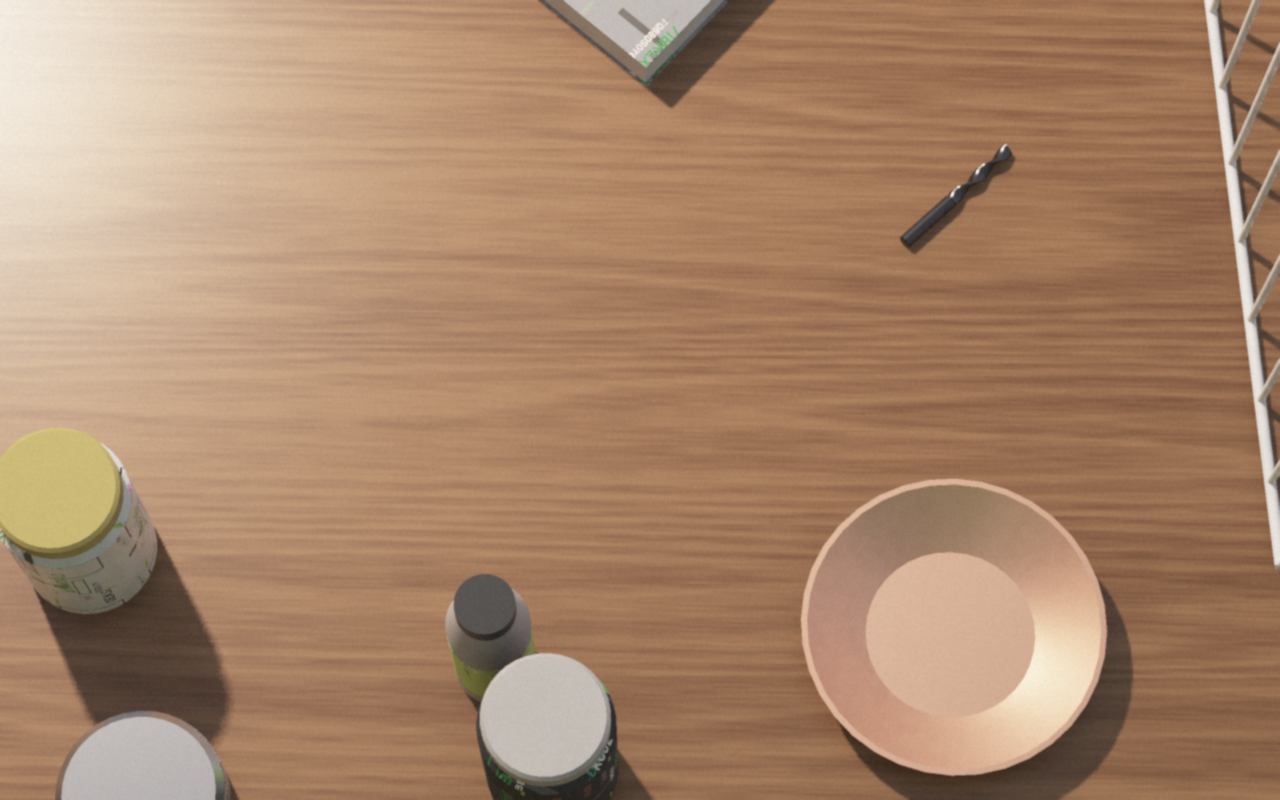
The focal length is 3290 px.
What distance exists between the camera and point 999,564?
1711 millimetres

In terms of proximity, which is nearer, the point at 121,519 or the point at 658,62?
the point at 121,519

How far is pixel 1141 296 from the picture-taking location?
1762 mm

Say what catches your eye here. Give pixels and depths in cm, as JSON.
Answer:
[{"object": "bottle", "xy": [486, 631], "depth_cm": 157.8}, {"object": "plate", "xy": [953, 627], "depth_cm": 170.1}]

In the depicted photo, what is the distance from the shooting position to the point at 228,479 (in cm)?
173.2

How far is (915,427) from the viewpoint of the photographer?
174.0cm

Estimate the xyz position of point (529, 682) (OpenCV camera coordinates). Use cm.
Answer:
(-5.3, 13.5, 156.7)

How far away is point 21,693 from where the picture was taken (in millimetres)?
1696

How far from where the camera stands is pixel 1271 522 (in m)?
1.716

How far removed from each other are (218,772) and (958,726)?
1.234ft

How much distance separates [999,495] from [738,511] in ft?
0.448

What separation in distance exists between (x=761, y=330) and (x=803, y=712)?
209mm

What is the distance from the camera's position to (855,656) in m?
1.693

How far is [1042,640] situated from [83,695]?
1.625 feet

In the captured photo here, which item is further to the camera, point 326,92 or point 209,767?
point 326,92

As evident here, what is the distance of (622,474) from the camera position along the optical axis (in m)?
1.732

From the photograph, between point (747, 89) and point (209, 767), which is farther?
point (747, 89)

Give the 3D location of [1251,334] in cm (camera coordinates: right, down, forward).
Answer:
(32.5, -3.5, 174.8)
